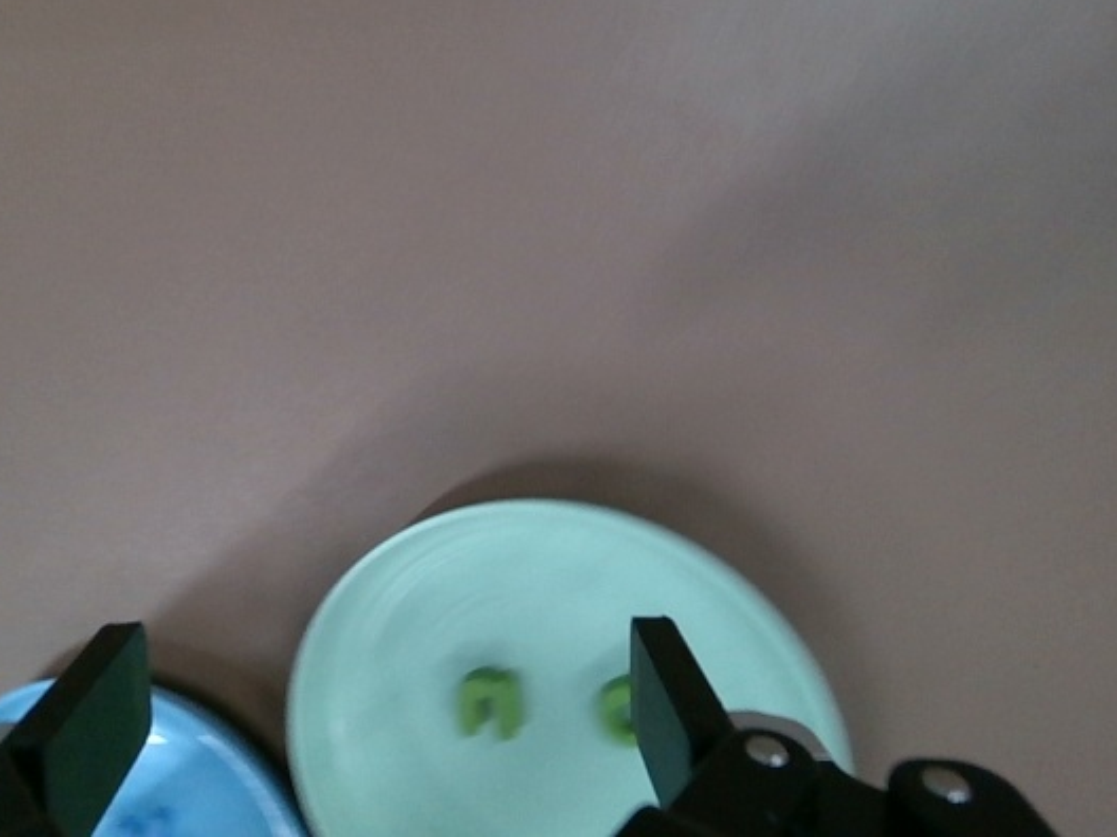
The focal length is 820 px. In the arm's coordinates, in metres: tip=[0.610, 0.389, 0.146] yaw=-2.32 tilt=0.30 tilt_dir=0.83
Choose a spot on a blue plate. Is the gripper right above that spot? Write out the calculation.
Blue plate: at (199, 783)
Where the gripper would land: (531, 446)
Gap right in the picture ≈ -0.144 m
Gap up in the picture ≈ -0.160 m
Picture right, in the arm's axes = (cos(yaw), sin(yaw)) = (cos(-2.32), sin(-2.32)) = (-0.681, -0.732)
Picture up, in the arm's axes = (-sin(yaw), cos(yaw)) = (0.732, -0.681)
Move = gap right × picture right + gap up × picture up = -0.144 × (-0.681, -0.732) + (-0.160) × (0.732, -0.681) = (-0.019, 0.214) m
New position = tip + move = (0.610, 0.389) + (-0.019, 0.214) = (0.591, 0.603) m
Distance to move = √((-0.019)² + 0.214²) = 0.215 m
Lined up (within 0.02 m)? 0.215 ≥ 0.02, so no
